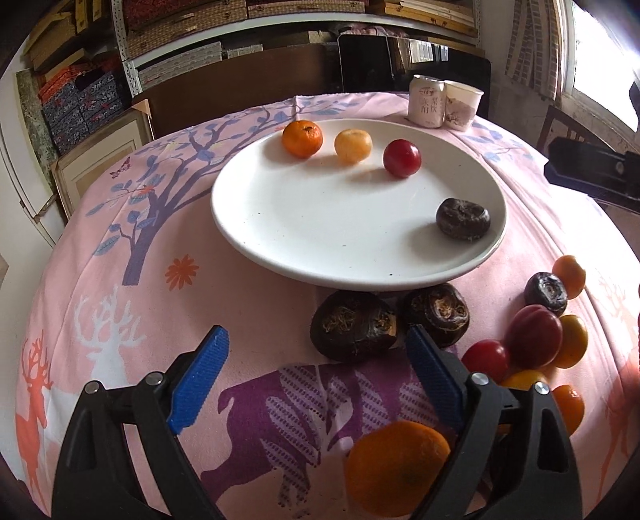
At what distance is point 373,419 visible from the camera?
0.107 m

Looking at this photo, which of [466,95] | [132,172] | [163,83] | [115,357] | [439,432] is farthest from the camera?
[163,83]

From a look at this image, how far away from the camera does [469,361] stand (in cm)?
10.3

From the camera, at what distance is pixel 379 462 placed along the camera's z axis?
0.067 m

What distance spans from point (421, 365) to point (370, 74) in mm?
1181

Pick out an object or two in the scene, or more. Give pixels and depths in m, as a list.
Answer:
- white plate (320, 224): 0.189 m
- pale yellow fruit (353, 145): 0.229 m
- orange mandarin (302, 138): 0.236 m
- red plum (401, 158): 0.206 m
- dark brown fruit (463, 219): 0.148 m
- large orange (396, 466): 0.063 m

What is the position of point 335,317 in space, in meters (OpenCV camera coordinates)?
(0.010, 0.028, 0.126)

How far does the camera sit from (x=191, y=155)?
32.6 cm

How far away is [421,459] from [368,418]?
4.6 cm

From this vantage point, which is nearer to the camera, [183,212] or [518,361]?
[518,361]

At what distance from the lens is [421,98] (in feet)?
1.011

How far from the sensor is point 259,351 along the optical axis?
0.136m

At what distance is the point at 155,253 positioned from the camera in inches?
7.70

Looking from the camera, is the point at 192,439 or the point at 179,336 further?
the point at 179,336

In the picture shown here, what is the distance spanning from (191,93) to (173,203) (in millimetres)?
924

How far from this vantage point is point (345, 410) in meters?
0.112

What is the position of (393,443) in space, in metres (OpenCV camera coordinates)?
(0.030, 0.070, 0.073)

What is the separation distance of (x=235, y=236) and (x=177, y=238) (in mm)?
102
